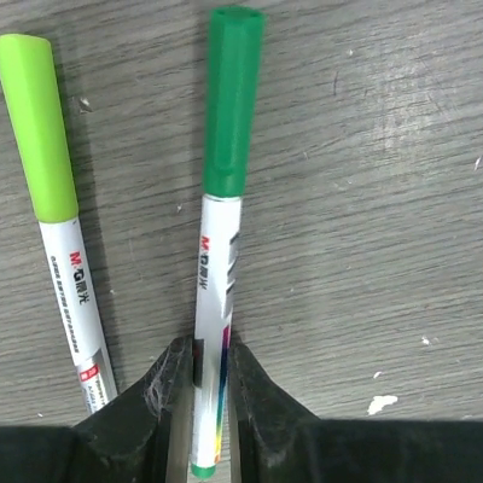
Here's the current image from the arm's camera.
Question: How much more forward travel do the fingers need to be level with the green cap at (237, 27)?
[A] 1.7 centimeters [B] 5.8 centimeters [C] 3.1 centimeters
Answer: A

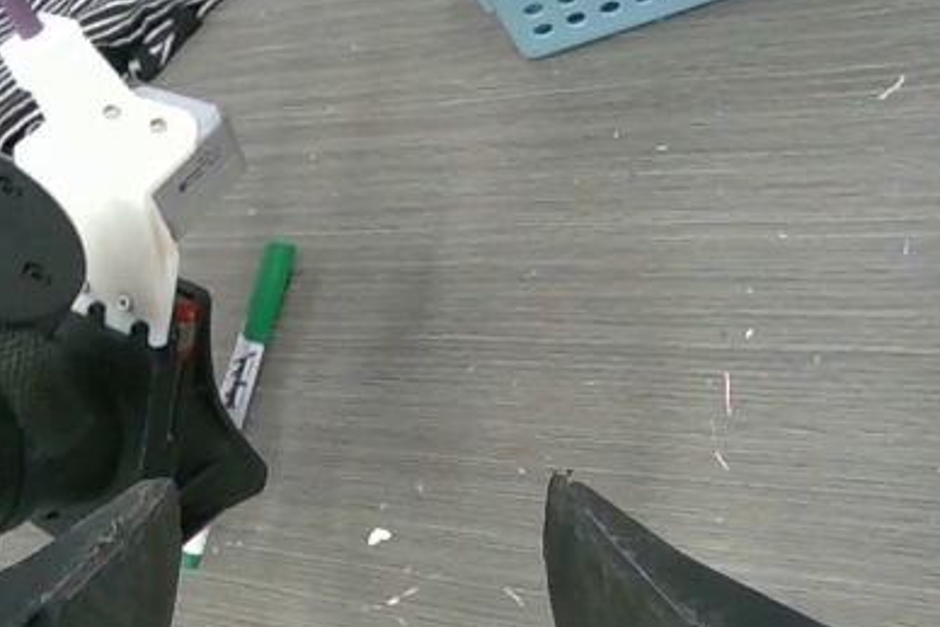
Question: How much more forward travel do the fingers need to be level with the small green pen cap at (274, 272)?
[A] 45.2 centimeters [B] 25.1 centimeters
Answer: B

